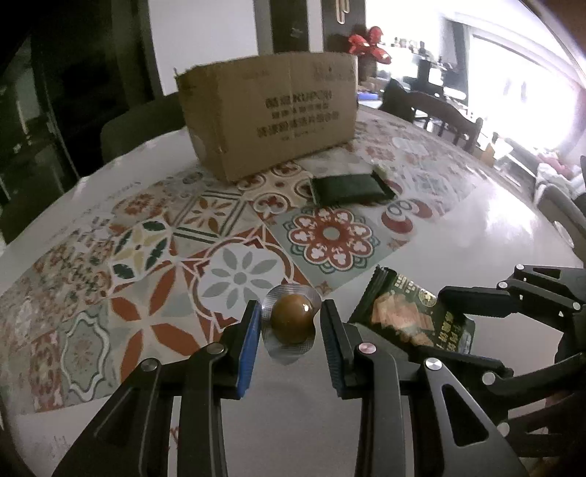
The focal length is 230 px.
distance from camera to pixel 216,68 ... 16 cm
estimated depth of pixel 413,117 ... 58 cm
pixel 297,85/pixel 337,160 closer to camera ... pixel 297,85
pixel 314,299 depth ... 13 cm
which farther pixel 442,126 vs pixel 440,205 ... pixel 442,126
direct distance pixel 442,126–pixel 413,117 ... 12 cm
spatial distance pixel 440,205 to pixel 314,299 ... 21 cm
